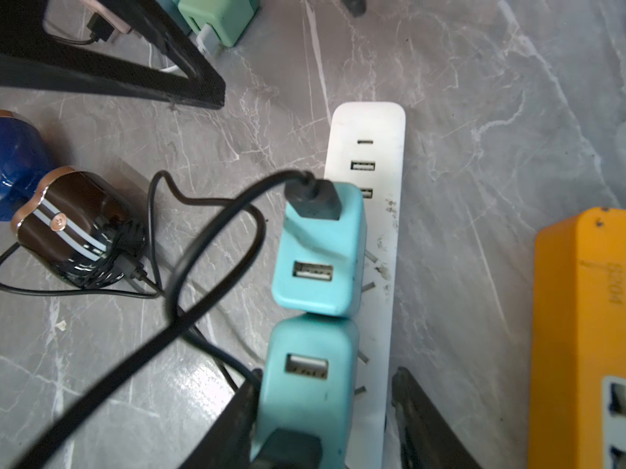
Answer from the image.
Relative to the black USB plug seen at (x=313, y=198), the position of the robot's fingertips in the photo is lower.
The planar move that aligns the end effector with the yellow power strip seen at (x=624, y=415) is 10.3 cm right and 0.8 cm down.
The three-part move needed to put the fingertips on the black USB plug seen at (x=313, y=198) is 0.6 cm left, 6.1 cm up and 1.2 cm forward.
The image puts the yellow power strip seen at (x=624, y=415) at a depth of 9.3 cm.
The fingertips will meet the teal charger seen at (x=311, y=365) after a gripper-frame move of 0.6 cm left, 2.0 cm up and 0.9 cm back.
